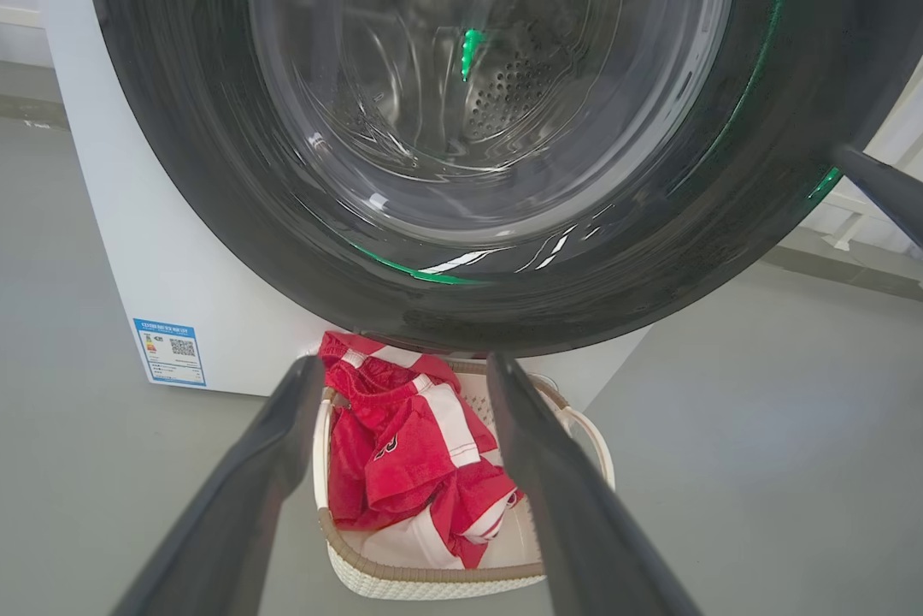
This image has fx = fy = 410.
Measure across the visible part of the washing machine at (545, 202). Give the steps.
Actual size ≈ 56.9 cm
Opposite edges: (92, 202), (818, 202)
Size in the image = 818 - 92 = 726 px
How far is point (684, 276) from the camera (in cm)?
31.2
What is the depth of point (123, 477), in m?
0.452
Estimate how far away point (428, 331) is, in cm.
37.8
